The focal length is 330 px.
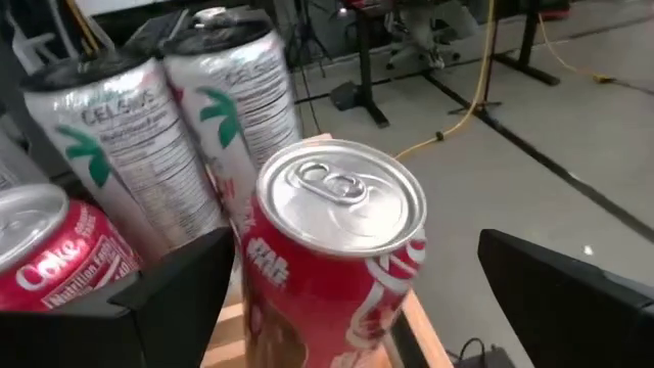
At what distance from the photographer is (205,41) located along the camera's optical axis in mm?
152

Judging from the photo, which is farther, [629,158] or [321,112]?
[321,112]

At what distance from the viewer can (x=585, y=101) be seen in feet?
7.294

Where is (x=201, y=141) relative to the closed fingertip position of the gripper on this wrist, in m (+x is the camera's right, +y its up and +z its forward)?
(-0.078, 0.040, 0.059)

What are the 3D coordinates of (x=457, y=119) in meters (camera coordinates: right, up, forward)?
(0.853, 0.446, 2.272)

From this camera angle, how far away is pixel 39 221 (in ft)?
0.387

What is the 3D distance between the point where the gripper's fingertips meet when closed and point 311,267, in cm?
2.9

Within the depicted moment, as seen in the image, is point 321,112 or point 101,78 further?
point 321,112

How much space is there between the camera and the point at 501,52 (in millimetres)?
2906

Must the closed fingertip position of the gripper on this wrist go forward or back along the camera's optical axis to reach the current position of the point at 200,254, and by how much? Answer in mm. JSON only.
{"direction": "back", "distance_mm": 27}

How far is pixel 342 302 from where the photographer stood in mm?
88

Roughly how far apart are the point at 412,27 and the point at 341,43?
0.823m

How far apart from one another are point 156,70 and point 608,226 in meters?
1.813

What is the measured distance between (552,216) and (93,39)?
2.903 m

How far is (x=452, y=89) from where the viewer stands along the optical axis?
2624 millimetres

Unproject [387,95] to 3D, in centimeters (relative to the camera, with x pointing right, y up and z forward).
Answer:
(44.3, 72.1, 270.3)

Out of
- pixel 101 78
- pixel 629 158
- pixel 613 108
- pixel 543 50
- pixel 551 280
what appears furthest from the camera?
pixel 543 50

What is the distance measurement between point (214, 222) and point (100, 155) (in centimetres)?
6.9

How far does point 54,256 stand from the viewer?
4.35 inches

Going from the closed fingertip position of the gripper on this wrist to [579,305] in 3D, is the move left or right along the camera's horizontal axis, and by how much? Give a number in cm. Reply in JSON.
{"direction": "right", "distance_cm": 4.2}

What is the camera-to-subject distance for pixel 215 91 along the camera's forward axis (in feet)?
0.487

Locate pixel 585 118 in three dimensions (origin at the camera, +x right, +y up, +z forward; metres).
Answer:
(1.597, 0.417, 2.076)

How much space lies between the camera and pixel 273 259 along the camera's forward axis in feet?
0.292

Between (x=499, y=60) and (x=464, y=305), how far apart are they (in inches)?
96.32

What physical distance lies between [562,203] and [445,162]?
61.4 centimetres

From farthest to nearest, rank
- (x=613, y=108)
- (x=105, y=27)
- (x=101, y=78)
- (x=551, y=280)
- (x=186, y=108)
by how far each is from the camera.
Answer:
1. (x=105, y=27)
2. (x=613, y=108)
3. (x=186, y=108)
4. (x=101, y=78)
5. (x=551, y=280)

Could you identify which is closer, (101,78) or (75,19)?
(101,78)
